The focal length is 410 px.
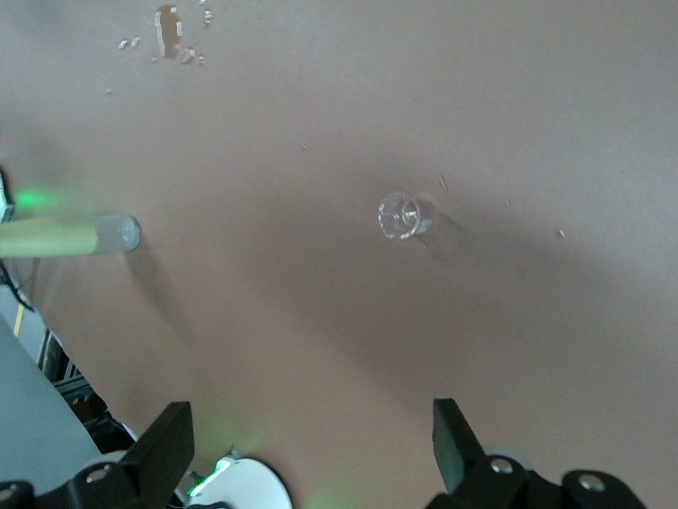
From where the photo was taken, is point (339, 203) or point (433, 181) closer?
point (433, 181)

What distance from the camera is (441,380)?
51.2cm

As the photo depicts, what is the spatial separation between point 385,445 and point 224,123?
54.2 centimetres

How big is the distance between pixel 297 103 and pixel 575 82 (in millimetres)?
346

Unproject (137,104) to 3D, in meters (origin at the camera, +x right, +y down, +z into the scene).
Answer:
(-0.380, -0.283, 0.758)

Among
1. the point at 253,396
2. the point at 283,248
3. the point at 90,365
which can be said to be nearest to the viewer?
the point at 283,248

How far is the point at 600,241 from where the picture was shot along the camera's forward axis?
0.412 metres

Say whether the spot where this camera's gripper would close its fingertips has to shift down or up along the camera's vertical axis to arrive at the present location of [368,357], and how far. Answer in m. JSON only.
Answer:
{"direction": "down", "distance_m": 0.080}

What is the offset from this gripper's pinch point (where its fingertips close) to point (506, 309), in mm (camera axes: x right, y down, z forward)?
(199, 0, 301)

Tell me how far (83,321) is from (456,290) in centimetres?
85.7

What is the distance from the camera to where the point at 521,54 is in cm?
43.1

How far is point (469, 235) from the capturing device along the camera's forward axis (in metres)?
0.477

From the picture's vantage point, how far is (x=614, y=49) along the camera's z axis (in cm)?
39.1

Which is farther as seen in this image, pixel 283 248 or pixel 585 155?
pixel 283 248

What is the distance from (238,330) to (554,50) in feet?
1.893

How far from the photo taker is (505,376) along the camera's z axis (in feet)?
1.549

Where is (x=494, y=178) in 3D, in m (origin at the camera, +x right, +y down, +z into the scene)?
(0.171, -0.087, 0.457)

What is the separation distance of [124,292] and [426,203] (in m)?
0.659

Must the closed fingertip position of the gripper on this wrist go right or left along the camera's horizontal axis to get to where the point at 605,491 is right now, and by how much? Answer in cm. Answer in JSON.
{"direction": "right", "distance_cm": 7.0}

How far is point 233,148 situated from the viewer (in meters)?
0.648

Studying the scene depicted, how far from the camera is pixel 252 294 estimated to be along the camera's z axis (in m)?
0.657

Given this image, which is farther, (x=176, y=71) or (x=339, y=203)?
(x=176, y=71)

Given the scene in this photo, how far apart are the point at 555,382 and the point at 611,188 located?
213 millimetres

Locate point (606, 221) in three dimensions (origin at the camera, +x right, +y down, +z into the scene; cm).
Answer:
(26.6, -3.5, 40.8)

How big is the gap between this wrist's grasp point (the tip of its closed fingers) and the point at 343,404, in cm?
45.4

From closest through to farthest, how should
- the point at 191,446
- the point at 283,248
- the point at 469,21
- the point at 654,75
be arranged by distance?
the point at 191,446 → the point at 654,75 → the point at 469,21 → the point at 283,248

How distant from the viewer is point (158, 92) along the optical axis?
72.5 centimetres
